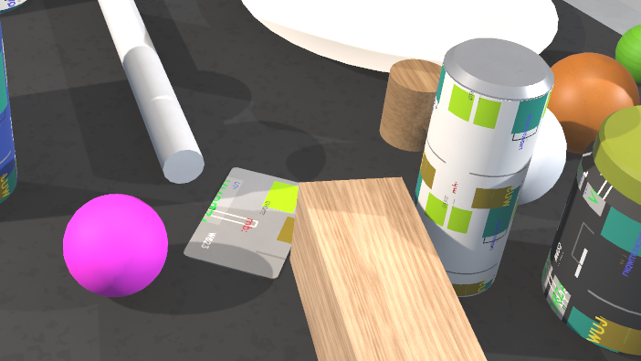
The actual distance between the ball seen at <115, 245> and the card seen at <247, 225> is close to 10 cm.
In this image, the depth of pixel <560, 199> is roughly 58 cm.
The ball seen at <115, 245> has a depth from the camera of 44 cm.
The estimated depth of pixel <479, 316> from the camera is 49 cm.
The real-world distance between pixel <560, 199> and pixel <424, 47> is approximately 19 cm.
